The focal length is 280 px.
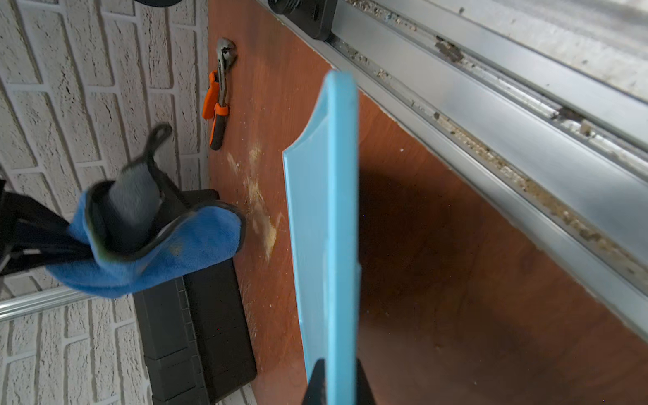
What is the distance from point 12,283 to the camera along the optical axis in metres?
0.674

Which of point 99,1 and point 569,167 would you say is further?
point 99,1

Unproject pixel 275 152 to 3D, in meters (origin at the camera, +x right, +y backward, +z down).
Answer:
(-0.060, -0.356, -0.059)

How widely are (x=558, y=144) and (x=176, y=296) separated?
0.597m

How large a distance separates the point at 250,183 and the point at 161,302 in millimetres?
276

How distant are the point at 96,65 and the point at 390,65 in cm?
54.8

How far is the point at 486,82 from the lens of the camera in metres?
0.136

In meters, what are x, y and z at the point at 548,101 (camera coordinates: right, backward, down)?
(0.096, -0.114, -0.040)

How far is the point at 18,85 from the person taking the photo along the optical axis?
18.48 inches

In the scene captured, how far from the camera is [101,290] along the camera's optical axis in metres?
0.300

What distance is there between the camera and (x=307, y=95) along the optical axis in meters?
0.271

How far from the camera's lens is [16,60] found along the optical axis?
452 mm

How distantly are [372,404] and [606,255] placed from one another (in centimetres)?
11.0

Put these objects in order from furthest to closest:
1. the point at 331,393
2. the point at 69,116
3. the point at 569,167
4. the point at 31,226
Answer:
1. the point at 69,116
2. the point at 31,226
3. the point at 569,167
4. the point at 331,393

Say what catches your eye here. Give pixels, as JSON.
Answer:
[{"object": "light-blue flat board", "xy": [328, 209]}]

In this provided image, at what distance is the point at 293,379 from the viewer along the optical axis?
0.427 metres

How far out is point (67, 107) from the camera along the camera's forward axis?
0.516m

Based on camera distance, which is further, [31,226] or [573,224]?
[31,226]
